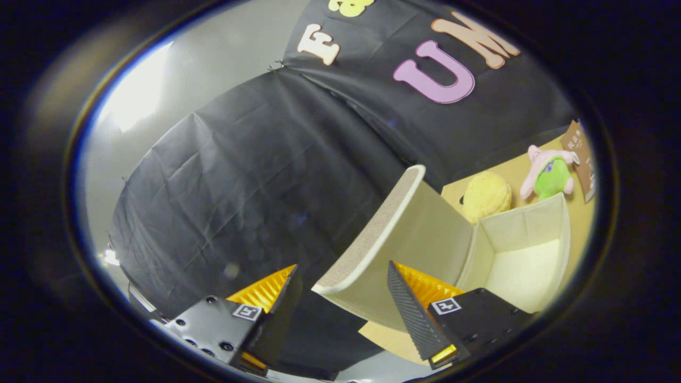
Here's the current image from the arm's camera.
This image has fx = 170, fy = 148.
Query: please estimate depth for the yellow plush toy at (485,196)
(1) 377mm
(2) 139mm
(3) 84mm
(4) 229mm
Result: 1
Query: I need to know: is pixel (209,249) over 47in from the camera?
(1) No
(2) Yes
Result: 1
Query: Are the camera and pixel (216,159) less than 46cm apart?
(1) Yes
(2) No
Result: 2
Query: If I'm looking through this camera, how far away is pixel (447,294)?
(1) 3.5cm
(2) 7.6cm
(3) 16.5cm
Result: 2
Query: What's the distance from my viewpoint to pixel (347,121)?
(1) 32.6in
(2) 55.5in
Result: 1
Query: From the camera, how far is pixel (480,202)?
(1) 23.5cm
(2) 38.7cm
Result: 2
